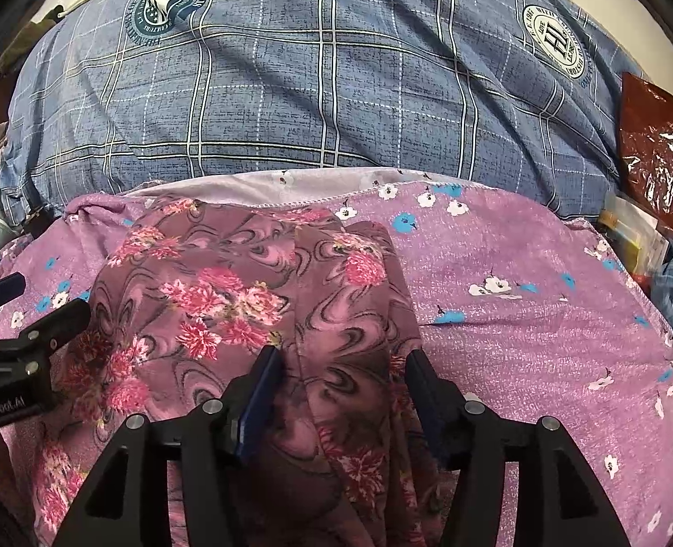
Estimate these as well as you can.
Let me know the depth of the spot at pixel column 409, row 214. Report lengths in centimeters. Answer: roughly 25.3cm
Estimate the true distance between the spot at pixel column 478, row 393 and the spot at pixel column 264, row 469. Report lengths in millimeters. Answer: roughly 119mm
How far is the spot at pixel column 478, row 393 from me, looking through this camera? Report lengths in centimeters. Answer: roughly 13.1cm
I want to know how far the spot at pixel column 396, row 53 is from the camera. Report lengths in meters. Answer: roughly 0.213m
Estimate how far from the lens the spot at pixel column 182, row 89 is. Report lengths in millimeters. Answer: roughly 232mm
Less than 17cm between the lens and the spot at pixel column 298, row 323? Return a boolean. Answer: true
